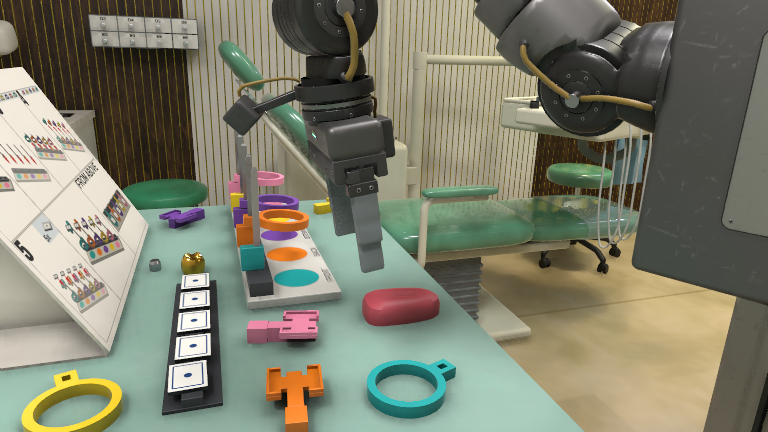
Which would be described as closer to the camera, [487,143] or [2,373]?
[2,373]

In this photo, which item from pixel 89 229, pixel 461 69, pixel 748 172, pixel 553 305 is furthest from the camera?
pixel 461 69

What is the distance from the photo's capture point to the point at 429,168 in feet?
10.319

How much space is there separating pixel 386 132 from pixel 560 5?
0.228m

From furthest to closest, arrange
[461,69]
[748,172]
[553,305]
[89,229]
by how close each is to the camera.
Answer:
[461,69]
[553,305]
[89,229]
[748,172]

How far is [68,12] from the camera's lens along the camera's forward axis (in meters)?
2.369

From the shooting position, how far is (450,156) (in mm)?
3165

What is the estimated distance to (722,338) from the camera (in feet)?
7.651

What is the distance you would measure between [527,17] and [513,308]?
216.6 cm

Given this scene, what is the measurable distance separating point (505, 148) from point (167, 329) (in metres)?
2.907

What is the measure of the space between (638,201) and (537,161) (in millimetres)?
923

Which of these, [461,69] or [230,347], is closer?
[230,347]

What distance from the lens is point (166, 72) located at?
256.1 centimetres

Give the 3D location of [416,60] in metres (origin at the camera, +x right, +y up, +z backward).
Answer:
(0.160, 0.764, -2.597)

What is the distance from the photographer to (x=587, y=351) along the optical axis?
219.6 centimetres

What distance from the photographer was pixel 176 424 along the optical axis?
44.1 cm

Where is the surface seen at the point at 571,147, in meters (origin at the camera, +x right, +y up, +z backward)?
(1.212, 0.443, -3.415)

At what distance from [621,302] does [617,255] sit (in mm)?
664

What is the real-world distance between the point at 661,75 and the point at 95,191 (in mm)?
734

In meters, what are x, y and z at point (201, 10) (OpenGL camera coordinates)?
(-0.874, 0.984, -2.530)

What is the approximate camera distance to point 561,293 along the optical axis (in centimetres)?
272.9

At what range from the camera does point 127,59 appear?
8.183 feet
